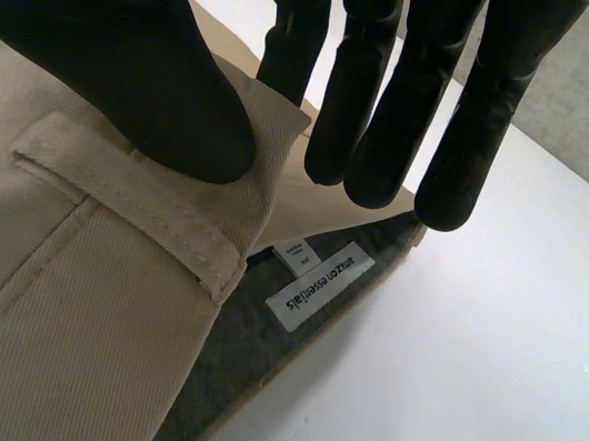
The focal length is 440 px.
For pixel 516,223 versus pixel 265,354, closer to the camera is pixel 265,354.
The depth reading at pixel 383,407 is 0.179 m.
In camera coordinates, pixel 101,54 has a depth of 0.063 m.
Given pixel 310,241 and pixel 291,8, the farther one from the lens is pixel 310,241.
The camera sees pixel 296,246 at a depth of 0.214 m.
